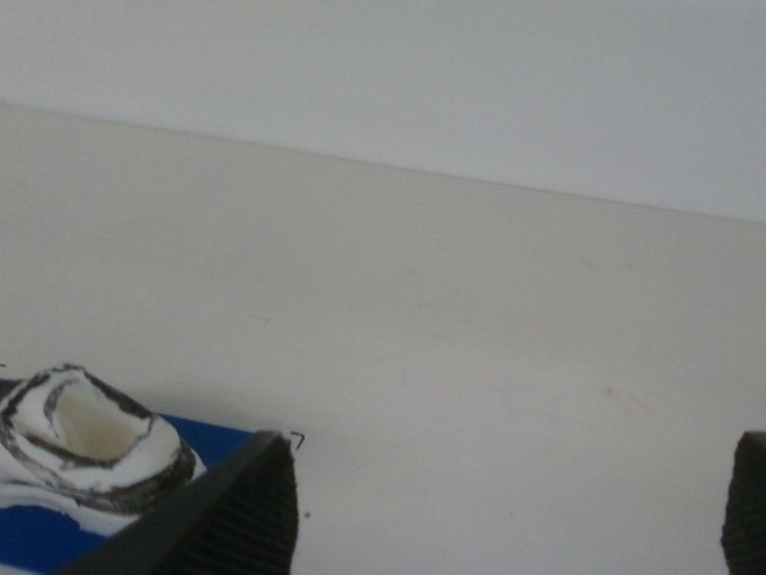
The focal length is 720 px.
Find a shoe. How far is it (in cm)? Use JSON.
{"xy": [74, 454], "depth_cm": 32.2}
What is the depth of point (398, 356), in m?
0.455
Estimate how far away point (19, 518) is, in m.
0.356
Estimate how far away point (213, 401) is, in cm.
42.4
